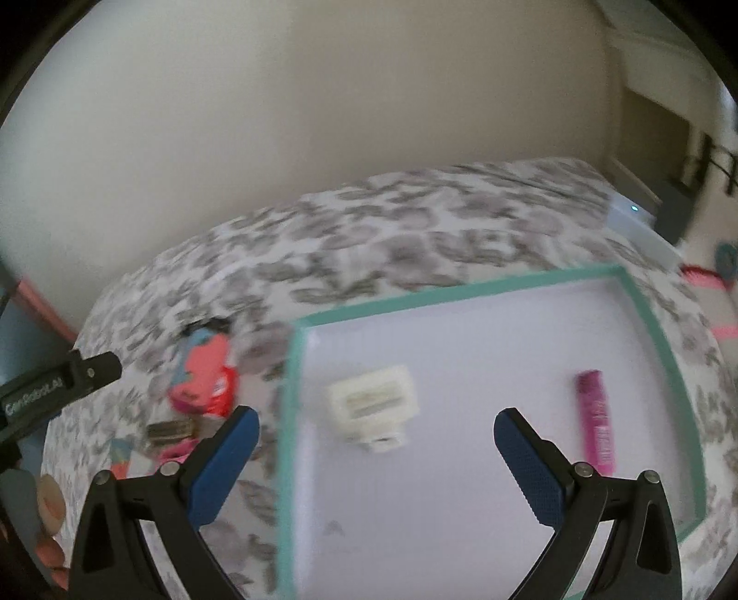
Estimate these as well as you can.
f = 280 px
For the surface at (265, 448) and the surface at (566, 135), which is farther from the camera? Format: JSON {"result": "surface at (566, 135)"}
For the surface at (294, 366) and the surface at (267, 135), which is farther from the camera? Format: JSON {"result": "surface at (267, 135)"}
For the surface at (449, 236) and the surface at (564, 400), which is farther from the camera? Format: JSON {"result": "surface at (449, 236)"}
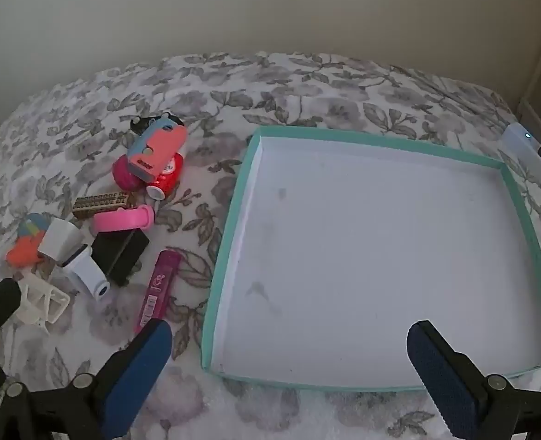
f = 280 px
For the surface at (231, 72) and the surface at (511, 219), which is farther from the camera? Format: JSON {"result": "surface at (231, 72)"}
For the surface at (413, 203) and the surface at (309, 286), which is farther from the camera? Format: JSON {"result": "surface at (413, 203)"}
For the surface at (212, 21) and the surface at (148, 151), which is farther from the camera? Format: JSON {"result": "surface at (212, 21)"}
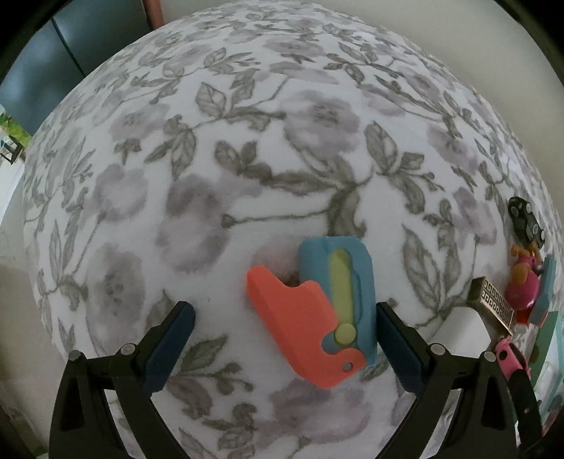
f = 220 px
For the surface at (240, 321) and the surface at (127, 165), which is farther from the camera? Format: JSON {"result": "surface at (127, 165)"}
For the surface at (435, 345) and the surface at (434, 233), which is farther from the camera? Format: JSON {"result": "surface at (434, 233)"}
